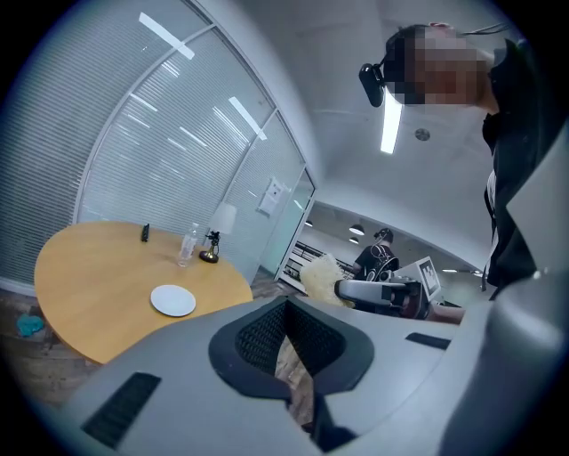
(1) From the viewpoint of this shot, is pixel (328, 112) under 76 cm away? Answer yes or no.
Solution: No.
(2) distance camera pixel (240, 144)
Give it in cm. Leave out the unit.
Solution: 114
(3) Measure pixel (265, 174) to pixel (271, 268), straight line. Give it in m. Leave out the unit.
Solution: 1.85
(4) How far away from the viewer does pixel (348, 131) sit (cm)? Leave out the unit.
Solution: 193
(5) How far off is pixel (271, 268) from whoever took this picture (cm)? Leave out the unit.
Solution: 267
